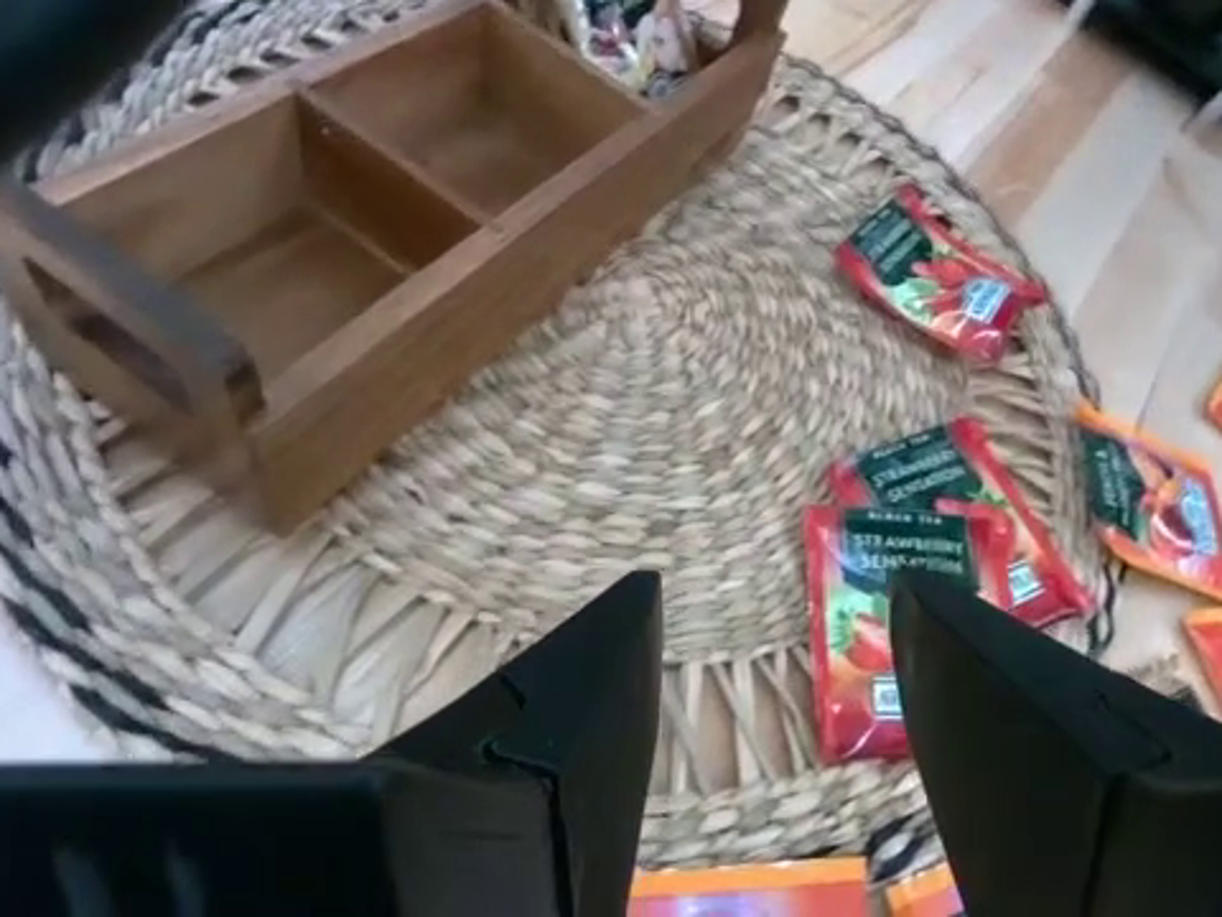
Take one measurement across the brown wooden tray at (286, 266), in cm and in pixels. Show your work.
Actual size ≈ 22.9 cm
Opposite edges: (78, 382), (752, 113)
Size in the image = √((752 − 78)² + (382 − 113)²) = 726 px
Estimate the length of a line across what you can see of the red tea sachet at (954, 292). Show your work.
Actual size ≈ 7.1 cm
Opposite edges: (866, 221), (1007, 335)
Size in the image = √((1007 − 866)² + (335 − 221)²) = 181 px
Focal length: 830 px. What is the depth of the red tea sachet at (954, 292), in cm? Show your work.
Distance = focal length × actual size ÷ size in the image = 830 × 7.1 ÷ 181 = 32.6 cm
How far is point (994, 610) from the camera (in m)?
0.091
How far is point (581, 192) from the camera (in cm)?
23.0
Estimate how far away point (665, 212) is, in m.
0.306
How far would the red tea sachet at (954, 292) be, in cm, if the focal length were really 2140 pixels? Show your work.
Distance = focal length × actual size ÷ size in the image = 2140 × 7.1 ÷ 181 = 83.9 cm
